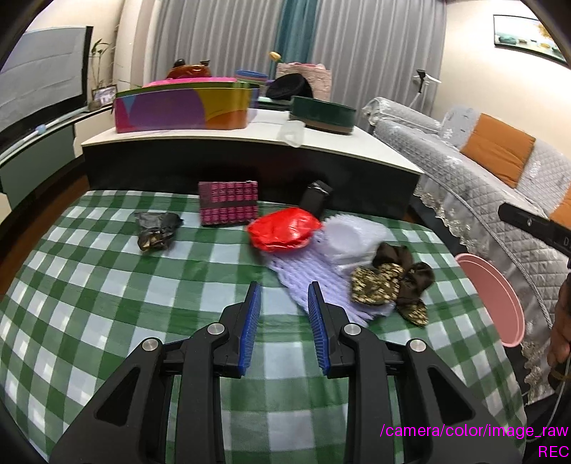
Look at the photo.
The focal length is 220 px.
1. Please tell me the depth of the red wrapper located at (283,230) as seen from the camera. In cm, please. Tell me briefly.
Looks like 22.7 cm.
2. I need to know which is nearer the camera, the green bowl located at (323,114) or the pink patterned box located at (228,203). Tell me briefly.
The pink patterned box, by the look of it.
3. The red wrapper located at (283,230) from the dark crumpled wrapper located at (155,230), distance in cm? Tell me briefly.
Just about 14.8 cm.
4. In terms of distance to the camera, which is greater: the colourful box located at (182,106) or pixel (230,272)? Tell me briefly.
It would be the colourful box located at (182,106).
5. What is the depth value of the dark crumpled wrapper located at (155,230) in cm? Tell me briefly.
Estimated at 22.1 cm.
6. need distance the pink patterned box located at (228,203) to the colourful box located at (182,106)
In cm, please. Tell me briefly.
Estimated: 16.9 cm.
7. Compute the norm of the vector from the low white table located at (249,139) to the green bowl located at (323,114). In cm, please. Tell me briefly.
Somewhere around 18.6 cm.
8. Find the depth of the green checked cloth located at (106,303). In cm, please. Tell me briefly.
It's 15.3 cm away.
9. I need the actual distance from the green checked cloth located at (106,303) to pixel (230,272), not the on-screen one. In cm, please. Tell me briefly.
Around 13.8 cm, point to point.
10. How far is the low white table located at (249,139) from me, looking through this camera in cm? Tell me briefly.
Maybe 26.7 cm.
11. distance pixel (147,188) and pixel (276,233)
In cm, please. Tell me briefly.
About 23.7 cm apart.
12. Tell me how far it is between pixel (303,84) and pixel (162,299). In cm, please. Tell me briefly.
I'd say 68.1 cm.
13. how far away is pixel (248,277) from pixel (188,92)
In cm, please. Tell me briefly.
Just about 27.0 cm.
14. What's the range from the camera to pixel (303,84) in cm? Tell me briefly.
57.2 cm or so.
